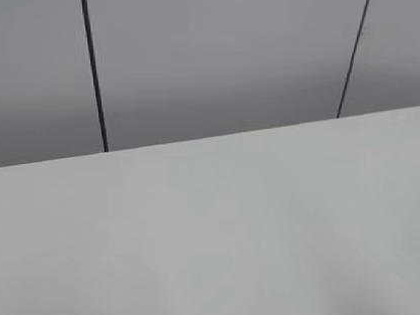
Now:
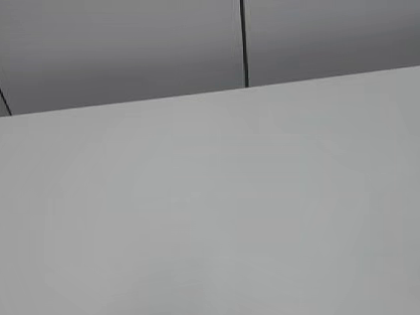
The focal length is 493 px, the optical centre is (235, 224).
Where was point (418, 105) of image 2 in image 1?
[288, 176]
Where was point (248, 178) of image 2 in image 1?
[106, 281]
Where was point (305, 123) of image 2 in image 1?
[171, 201]
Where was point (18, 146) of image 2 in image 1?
out of view
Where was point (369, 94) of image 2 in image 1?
[238, 162]
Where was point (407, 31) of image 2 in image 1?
[272, 89]
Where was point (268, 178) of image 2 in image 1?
[130, 280]
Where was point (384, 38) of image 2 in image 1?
[250, 96]
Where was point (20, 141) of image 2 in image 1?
out of view
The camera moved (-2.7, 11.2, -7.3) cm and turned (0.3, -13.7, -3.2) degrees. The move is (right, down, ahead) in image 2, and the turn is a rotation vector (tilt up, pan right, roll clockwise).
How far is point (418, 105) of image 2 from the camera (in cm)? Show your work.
Same point in image 1: (288, 176)
Lens distortion: small
Corrected for the turn = (288, 176) rotated by (-0.3, 13.7, 3.2) degrees = (415, 183)
Parallax in y = 183 - 105 = 78 px
Pixels from centre = 183 - 224 = -41 px
Depth = (focal length · move down - pixels from centre · move ahead) / parallax = (493 · 11.2 - (-41) · (-7.3)) / 78 = (5521.6 - 299.3) / 78 = 5222.3 / 78 = 67.0 cm
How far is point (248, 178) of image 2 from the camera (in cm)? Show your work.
Same point in image 1: (106, 281)
Lens distortion: small
Corrected for the turn = (106, 281) rotated by (-0.3, 13.7, 3.2) degrees = (224, 278)
Parallax in y = 278 - 178 = 100 px
Pixels from centre = 278 - 224 = 54 px
Depth = (focal length · move down - pixels from centre · move ahead) / parallax = (493 · 11.2 - 54 · (-7.3)) / 100 = (5521.6 - (-394.2)) / 100 = 5915.8 / 100 = 59.2 cm
